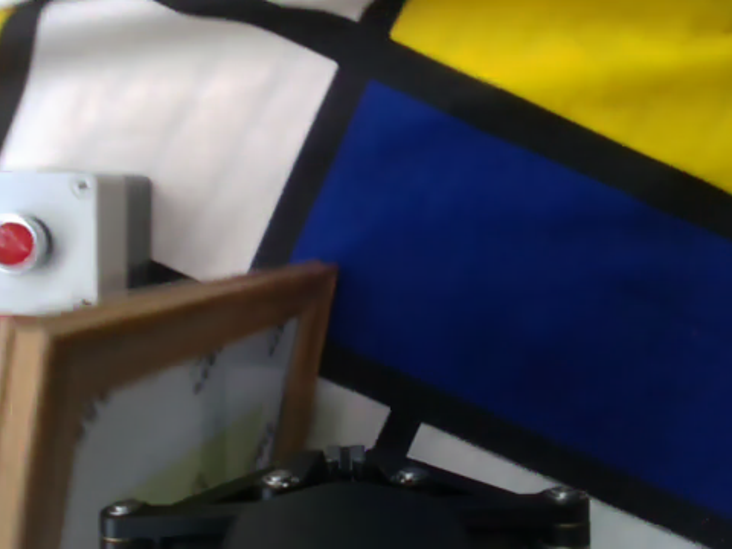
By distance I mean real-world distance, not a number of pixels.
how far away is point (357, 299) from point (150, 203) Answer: ~141 mm
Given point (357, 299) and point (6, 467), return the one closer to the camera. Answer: point (6, 467)
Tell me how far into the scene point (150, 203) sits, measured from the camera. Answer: ~424 mm
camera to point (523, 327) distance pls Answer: ~434 mm
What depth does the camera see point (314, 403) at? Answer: ~442 mm
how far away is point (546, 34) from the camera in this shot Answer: ~409 mm
